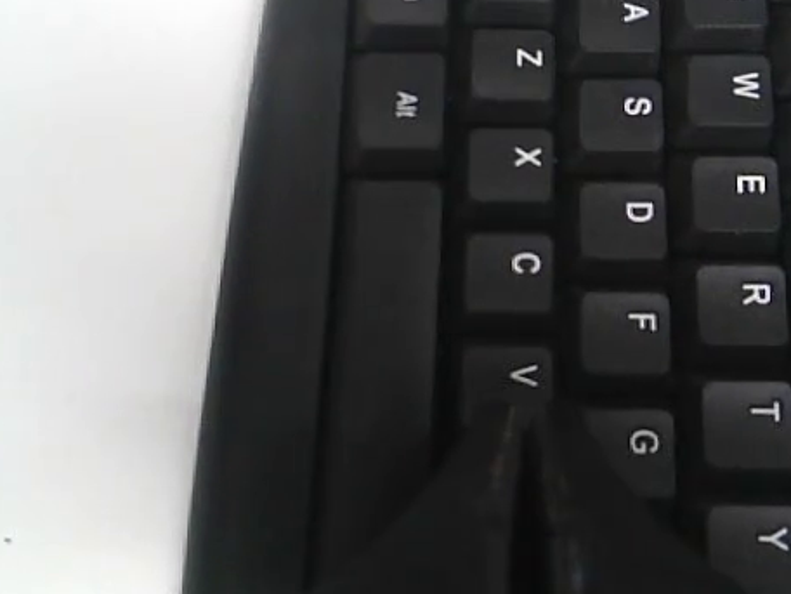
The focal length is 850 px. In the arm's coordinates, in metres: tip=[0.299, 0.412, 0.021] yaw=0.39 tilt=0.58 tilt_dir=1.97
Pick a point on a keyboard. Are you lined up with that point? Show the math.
Keyboard: at (692, 165)
Where the gripper would land: (524, 508)
Gap right in the picture: about 0.029 m
Gap up in the picture: about 0.056 m
Picture right, in the arm's axes = (cos(yaw), sin(yaw)) = (cos(0.39), sin(0.39)) = (0.925, 0.380)
Picture up, in the arm's axes = (-sin(yaw), cos(yaw)) = (-0.380, 0.925)
Move = gap right * picture right + gap up * picture up = 0.029 * (0.925, 0.380) + 0.056 * (-0.380, 0.925) = (0.006, 0.063) m
Target = tip + move = (0.299, 0.412) + (0.006, 0.063) = (0.305, 0.475) m
Distance to move = sqrt(0.006^2 + 0.063^2) = 0.063 m
Lined up (within 0.02 m)? 0.063 >= 0.02, so no
